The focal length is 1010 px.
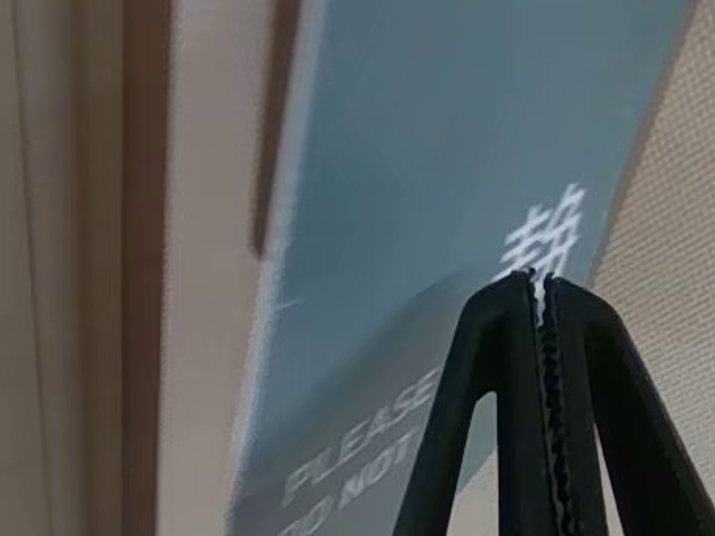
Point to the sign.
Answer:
(452, 111)

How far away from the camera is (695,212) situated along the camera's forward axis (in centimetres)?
19.5

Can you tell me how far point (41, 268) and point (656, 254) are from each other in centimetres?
55.0

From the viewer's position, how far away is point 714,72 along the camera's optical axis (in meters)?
0.18

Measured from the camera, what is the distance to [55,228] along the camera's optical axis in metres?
0.67

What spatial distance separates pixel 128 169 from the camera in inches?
27.53

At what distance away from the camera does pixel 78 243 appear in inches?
27.62

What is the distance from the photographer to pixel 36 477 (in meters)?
0.78

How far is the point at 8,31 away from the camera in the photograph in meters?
0.57

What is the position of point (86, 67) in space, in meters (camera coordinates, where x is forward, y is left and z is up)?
(0.631, 0.160, 0.118)

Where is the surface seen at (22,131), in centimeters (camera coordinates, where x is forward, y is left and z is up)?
(61.4, 19.3, 7.7)

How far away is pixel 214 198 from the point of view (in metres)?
0.22
